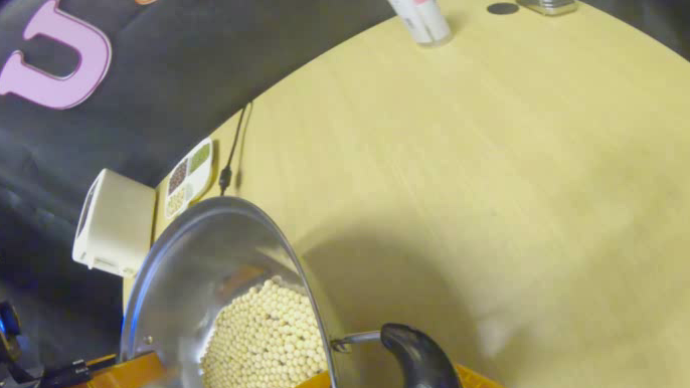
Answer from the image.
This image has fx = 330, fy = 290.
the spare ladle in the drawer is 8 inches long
> From the camera's point of view, is the pot @ <202, 262> more than 5 inches away? Answer in JSON.
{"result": true}
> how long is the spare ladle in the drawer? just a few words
8 inches long
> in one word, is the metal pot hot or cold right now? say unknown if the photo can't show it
unknown
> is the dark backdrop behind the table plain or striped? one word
plain
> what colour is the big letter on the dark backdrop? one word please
pink
> Which of the two, point <537, 168> or point <632, 317>, is further from the camera? Answer in JSON.
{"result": "point <537, 168>"}
> i need the depth for the wooden table @ <552, 173>
Answer in inches. Answer in JSON.
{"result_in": 10.2}
